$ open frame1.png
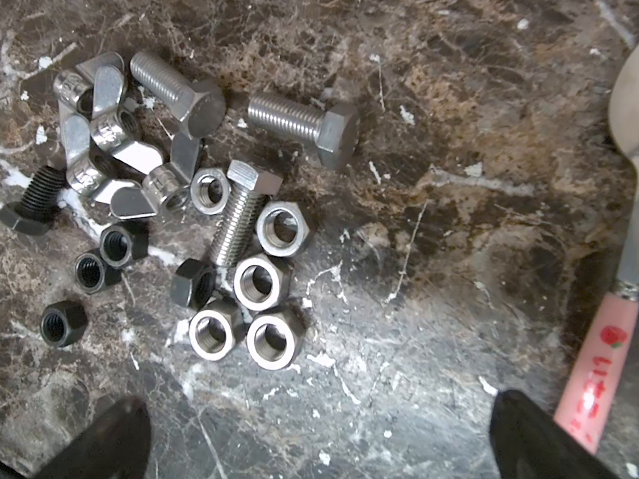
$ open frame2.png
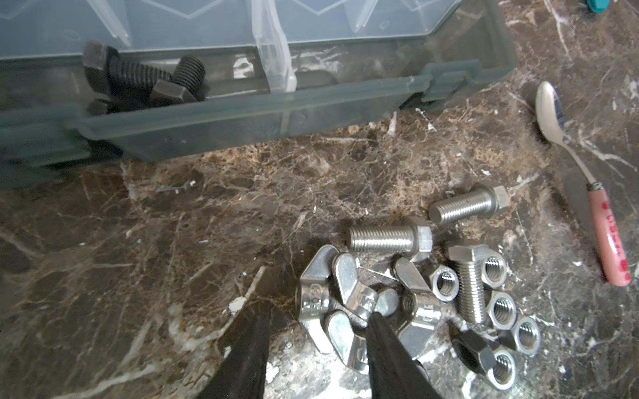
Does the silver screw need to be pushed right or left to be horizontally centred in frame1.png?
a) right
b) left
a)
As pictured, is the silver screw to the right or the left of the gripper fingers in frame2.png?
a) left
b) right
b)
